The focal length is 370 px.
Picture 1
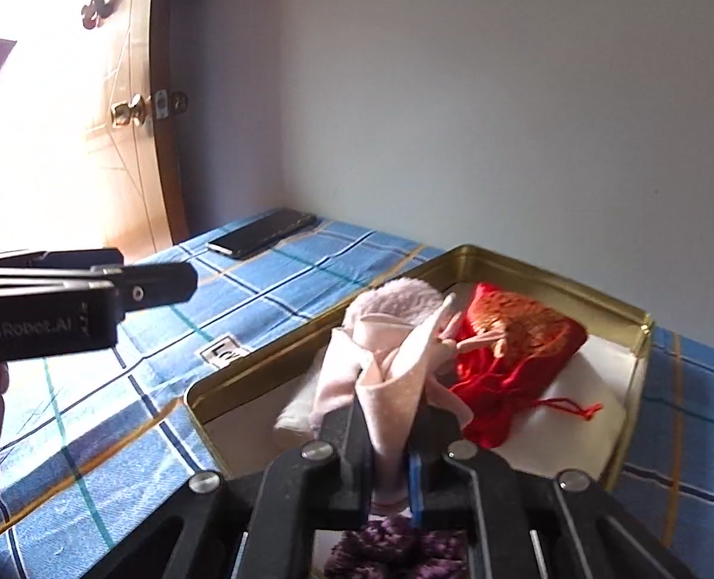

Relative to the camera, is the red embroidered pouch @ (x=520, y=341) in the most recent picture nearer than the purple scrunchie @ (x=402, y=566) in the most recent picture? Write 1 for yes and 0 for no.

0

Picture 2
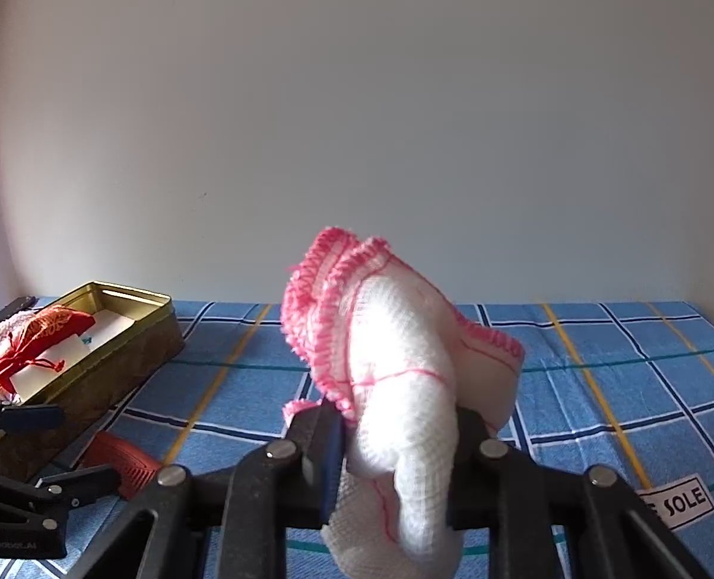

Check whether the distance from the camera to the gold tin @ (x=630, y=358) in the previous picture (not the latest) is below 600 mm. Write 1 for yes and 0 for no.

1

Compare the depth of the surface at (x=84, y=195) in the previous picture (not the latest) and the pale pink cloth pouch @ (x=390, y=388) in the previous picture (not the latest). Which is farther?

the surface at (x=84, y=195) in the previous picture (not the latest)

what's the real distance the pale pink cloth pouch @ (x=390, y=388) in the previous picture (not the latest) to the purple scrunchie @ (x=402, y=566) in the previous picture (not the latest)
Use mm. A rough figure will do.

90 mm

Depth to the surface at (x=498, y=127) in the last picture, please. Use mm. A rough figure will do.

313 mm

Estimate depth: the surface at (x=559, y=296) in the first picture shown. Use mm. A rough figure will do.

287 mm

